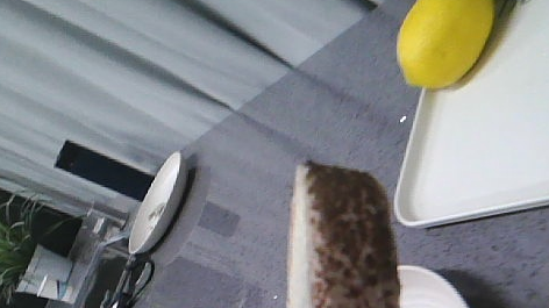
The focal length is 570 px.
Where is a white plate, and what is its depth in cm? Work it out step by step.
Location: (157, 208)
Edges: (136, 252), (182, 159)
Size in pixels = √((182 - 136)² + (252 - 159)²) = 104 px
Actual size ≈ 19.0 cm
Depth = focal length × actual size / size in pixels = 570 × 19.0 / 104 = 104.1 cm
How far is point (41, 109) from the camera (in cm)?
122.6
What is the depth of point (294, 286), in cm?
19.1
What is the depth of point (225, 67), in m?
0.887
